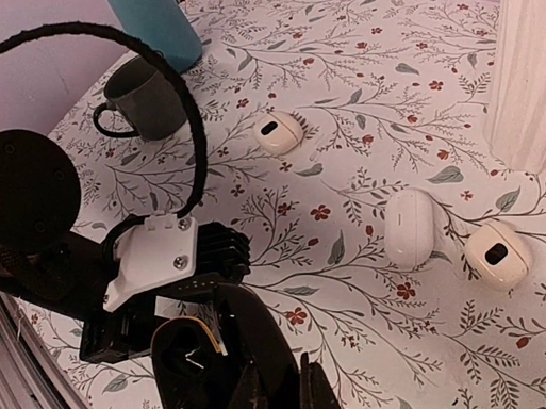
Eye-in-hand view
- The charging case at 198,390 and the surface at 460,264: which one is nearer to the camera?
- The charging case at 198,390.
- Does the surface at 21,301 appear deeper in the image than the surface at 505,367?
- Yes.
- How much greater is the camera distance to the surface at 463,276 than to the surface at 227,280? Round it.
- 6 centimeters.
- What's the camera's distance to the surface at 71,61? Round it.
- 65 centimeters.
- Can you estimate how far the charging case at 198,390 is from the surface at 21,301? Round it.
- 43 centimeters.
- Let me know the depth of the surface at 100,150. Round it.
- 50 centimeters.
